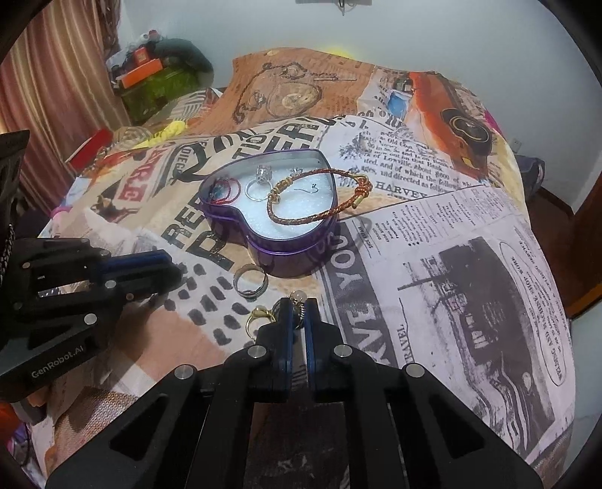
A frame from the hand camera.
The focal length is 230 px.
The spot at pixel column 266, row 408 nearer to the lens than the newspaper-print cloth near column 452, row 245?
Yes.

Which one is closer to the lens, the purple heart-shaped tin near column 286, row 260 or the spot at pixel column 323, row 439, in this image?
That's the spot at pixel column 323, row 439.

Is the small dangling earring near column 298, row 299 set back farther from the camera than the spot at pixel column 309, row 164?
No.

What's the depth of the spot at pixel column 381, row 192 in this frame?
Somewhere near 182 millimeters.

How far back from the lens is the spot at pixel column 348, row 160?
Around 207 millimeters.

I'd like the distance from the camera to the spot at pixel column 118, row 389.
83 millimeters, roughly.

